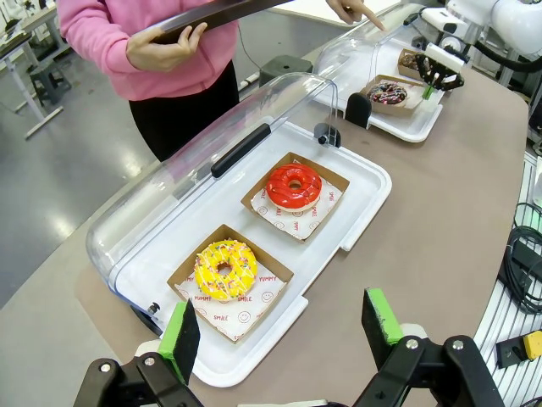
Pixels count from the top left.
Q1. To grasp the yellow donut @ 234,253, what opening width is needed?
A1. Best guess: 90 mm.

